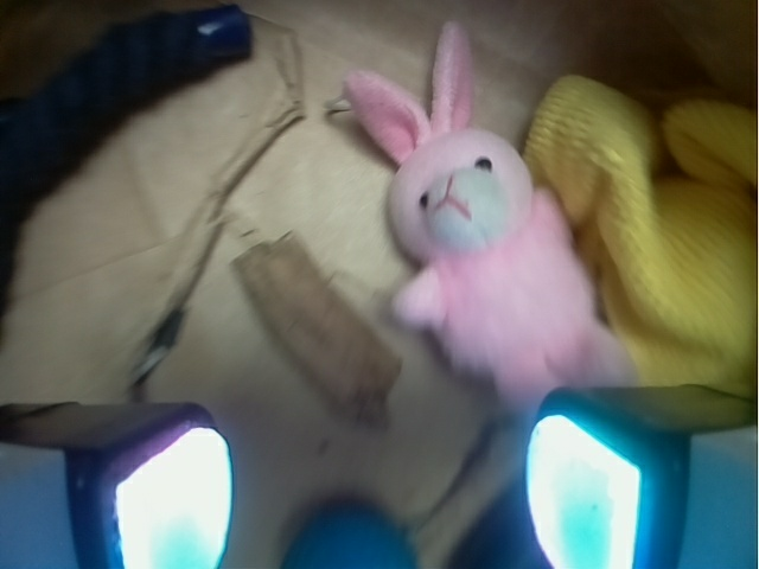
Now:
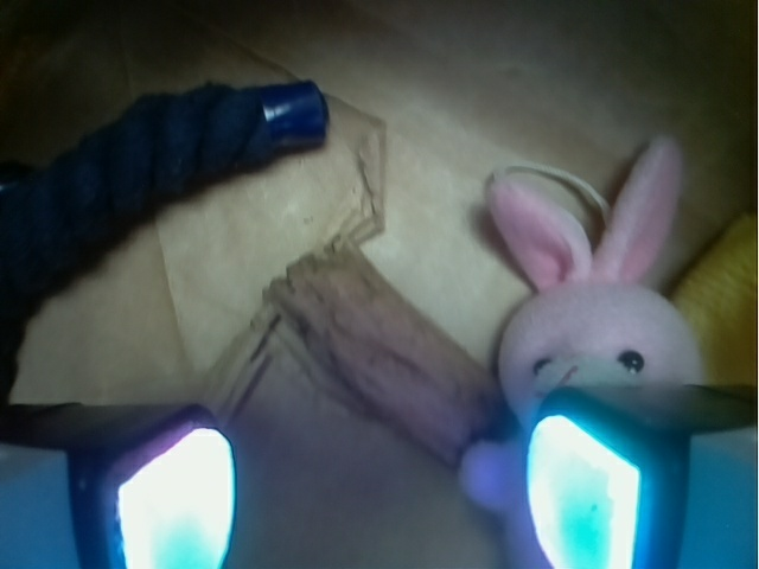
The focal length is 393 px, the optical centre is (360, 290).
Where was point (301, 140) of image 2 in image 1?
[232, 51]
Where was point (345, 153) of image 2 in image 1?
[268, 60]
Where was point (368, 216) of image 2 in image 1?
[290, 106]
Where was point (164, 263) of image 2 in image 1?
[135, 160]
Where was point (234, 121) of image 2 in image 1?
[178, 38]
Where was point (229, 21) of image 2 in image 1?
out of view
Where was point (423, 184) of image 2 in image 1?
[332, 79]
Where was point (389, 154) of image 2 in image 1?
[303, 58]
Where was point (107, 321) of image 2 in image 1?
[94, 211]
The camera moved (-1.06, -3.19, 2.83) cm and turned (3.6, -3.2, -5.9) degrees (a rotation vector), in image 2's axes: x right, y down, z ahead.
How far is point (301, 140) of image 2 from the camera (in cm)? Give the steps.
Same point in image 1: (232, 51)
Lens distortion: too large to triangulate
Estimated depth ≈ 8.8 cm
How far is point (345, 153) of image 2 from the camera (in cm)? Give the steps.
Same point in image 1: (268, 60)
Lens distortion: small
Corrected for the turn = (268, 60) rotated by (-3.6, 3.2, 5.9) degrees = (315, 87)
Disparity in y = 87 − 153 = -66 px
Pixels from centre = 87 − 290 = -203 px
Depth = (focal length × move down − pixels from centre × move ahead) ÷ disparity = (393 × (-3.19) − (-203) × 2.83) ÷ (-66) = (-1253.67 − (-574.49)) ÷ (-66) = -679.18 ÷ (-66) = 10.3 cm
